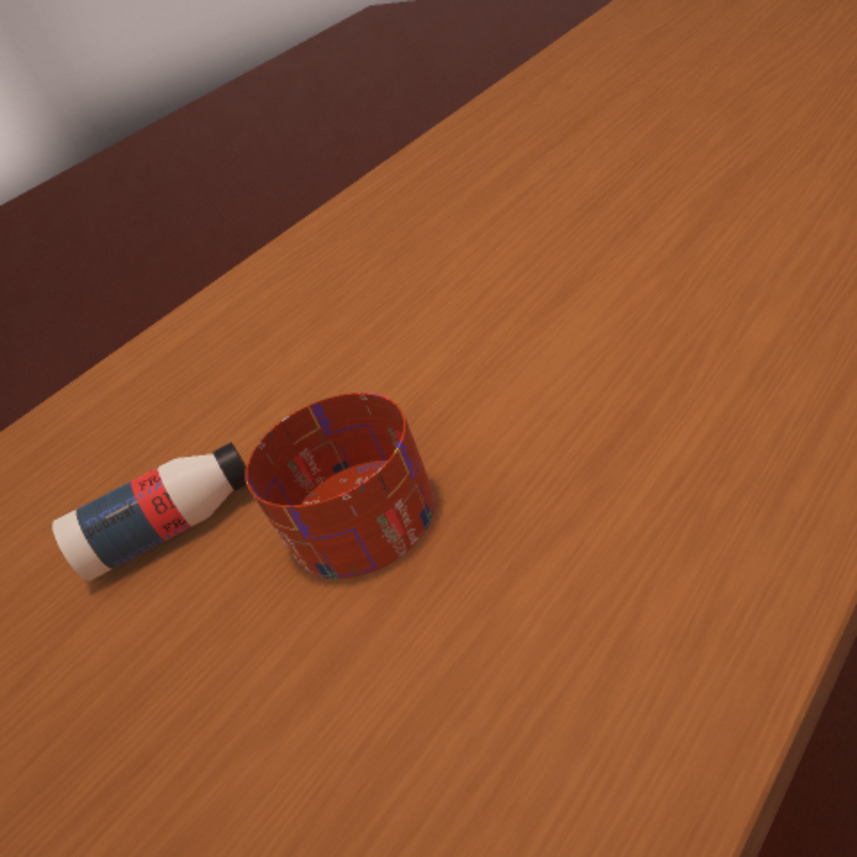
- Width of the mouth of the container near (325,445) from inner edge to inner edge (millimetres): 93
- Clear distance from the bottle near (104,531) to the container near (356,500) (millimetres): 40
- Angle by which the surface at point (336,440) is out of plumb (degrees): 2
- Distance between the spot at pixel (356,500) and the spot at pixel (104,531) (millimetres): 180
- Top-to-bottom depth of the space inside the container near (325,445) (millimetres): 54
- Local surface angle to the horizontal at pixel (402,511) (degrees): 88
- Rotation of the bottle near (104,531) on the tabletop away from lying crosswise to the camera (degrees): 25
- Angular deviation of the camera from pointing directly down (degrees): 54
